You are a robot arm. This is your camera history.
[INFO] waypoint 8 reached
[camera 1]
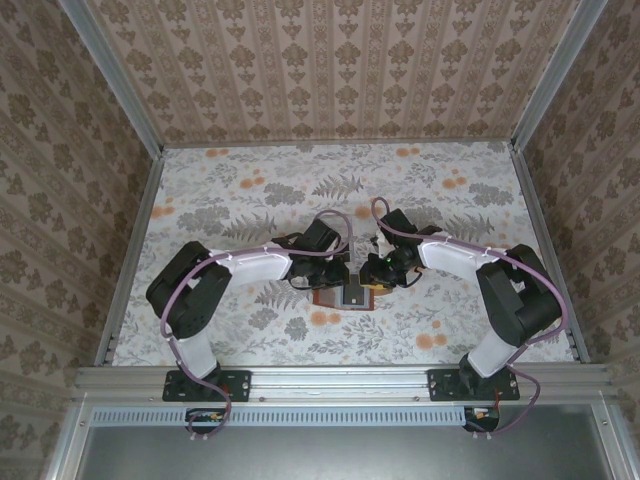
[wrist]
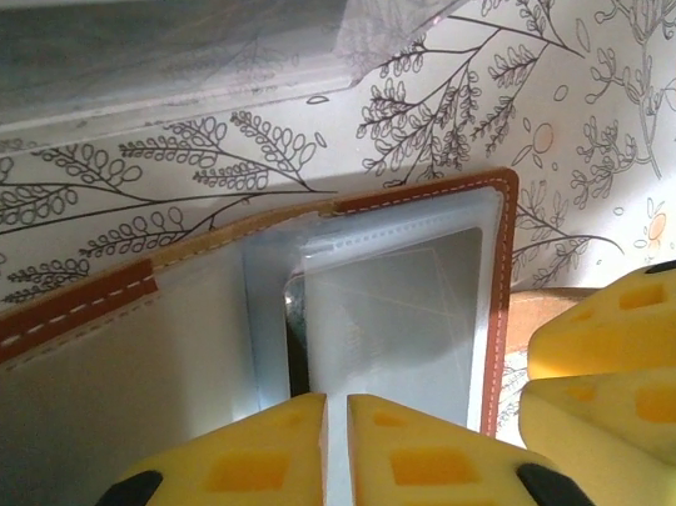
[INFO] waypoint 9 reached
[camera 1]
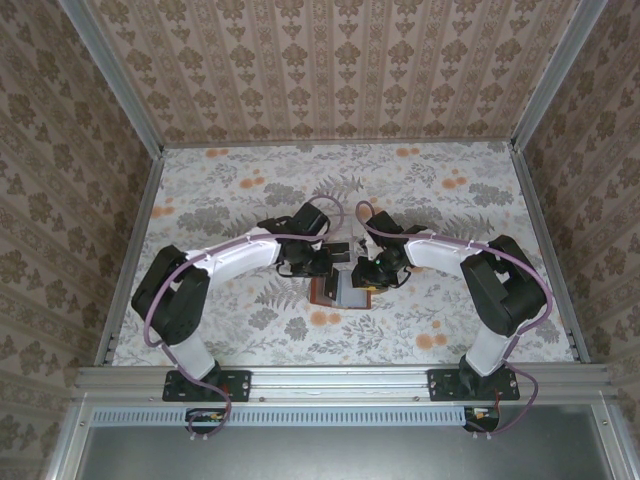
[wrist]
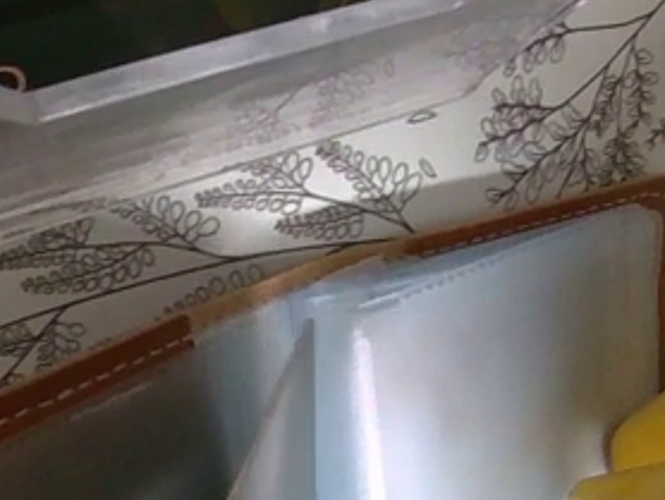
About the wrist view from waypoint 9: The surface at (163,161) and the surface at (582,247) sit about 8cm from each other.
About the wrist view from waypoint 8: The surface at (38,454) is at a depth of 8cm.
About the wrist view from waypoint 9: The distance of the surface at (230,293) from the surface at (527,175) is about 6cm.
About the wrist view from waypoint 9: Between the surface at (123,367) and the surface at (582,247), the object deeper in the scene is the surface at (582,247).
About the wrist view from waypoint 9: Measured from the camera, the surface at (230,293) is 14cm away.
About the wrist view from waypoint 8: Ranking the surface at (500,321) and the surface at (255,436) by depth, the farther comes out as the surface at (500,321).
